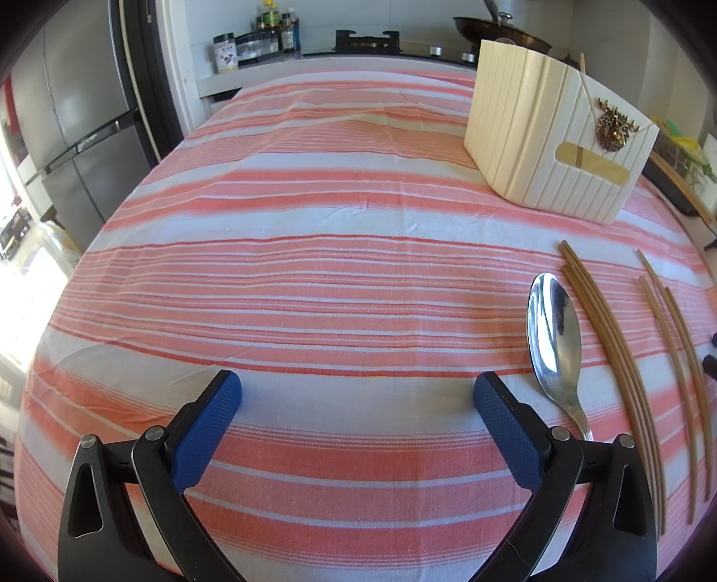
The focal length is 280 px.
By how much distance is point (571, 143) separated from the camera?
0.13m

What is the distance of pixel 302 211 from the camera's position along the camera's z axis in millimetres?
172

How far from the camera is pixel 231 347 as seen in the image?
0.12 m

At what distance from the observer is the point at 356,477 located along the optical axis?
8.7cm

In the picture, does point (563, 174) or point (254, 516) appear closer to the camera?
point (254, 516)

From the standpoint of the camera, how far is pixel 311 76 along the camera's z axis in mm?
424

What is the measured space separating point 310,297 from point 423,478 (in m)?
0.10

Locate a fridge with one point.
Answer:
[85,134]

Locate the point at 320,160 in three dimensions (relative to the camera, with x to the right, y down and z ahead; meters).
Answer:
(-0.031, -0.116, 0.214)

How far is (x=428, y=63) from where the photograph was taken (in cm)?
40.9

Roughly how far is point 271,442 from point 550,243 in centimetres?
20.8

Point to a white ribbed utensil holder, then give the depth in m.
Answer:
(551, 134), 0.132 m

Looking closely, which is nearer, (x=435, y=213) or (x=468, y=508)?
(x=468, y=508)

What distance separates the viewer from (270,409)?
10.3cm

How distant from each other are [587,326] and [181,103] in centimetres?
78.4

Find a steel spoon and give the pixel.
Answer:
(555, 331)

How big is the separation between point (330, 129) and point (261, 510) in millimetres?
317

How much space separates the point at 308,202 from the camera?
178mm

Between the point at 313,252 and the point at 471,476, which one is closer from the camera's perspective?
the point at 471,476

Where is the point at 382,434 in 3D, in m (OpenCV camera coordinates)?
(0.010, 0.053, 0.098)
